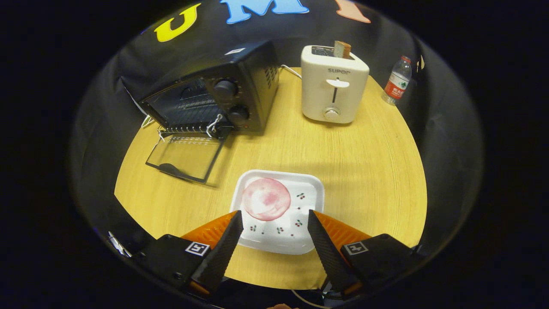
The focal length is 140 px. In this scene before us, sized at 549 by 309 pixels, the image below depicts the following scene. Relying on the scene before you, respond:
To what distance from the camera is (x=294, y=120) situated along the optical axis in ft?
1.045

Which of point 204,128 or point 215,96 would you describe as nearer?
point 215,96

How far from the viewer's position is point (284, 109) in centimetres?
34.5

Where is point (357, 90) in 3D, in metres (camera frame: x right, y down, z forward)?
(0.144, -0.139, 0.194)

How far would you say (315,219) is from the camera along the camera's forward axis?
125 mm

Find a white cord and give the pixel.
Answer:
[291,70]

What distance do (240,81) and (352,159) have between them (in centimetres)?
25.3

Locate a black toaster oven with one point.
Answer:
(214,92)

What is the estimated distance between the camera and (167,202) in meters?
0.226

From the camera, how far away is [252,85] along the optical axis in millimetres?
190

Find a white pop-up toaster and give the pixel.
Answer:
[335, 88]

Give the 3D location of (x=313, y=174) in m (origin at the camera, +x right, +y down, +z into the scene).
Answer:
(0.061, 0.034, 0.235)

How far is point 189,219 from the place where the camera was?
203mm

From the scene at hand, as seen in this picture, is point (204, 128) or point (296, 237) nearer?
point (296, 237)

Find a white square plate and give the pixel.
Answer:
(296,204)

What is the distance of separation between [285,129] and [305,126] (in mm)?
46

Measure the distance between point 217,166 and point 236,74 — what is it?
0.204 meters

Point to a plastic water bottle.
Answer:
(397, 81)

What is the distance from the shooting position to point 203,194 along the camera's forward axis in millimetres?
234

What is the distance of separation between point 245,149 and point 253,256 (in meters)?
0.241

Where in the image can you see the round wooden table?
[364, 171]

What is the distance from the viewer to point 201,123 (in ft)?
0.905

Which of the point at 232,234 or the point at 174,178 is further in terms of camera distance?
the point at 174,178
